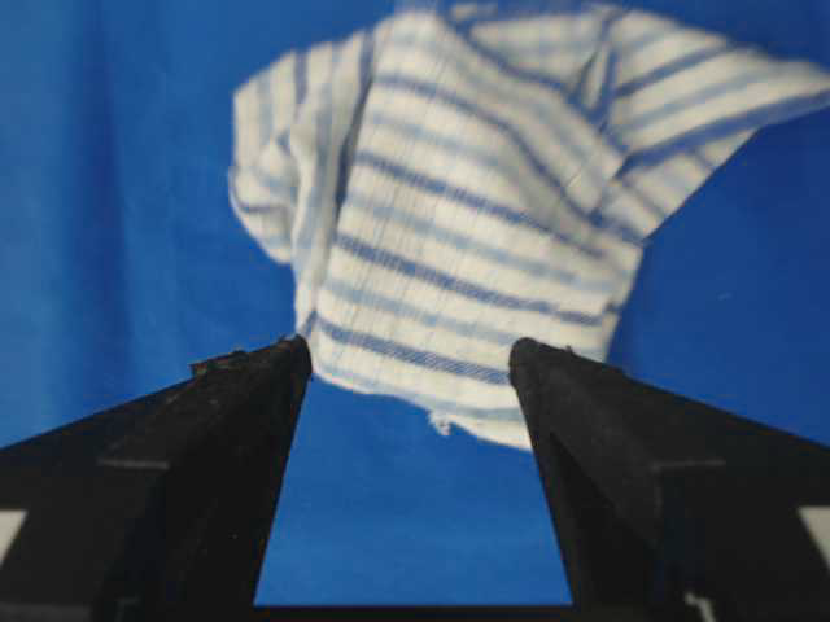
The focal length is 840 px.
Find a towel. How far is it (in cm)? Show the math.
Position in the image: (480, 195)
Edge pixels: (355, 32), (634, 277)
Size in pixels = √((634 − 355)² + (277 − 32)²) = 371 px
Physical size ≈ 13.5 cm
Distance = focal length × physical size / size in pixels = 840 × 13.5 / 371 = 30.6 cm
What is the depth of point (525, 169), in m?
0.289
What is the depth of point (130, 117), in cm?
31.7
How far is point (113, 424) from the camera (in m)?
0.097
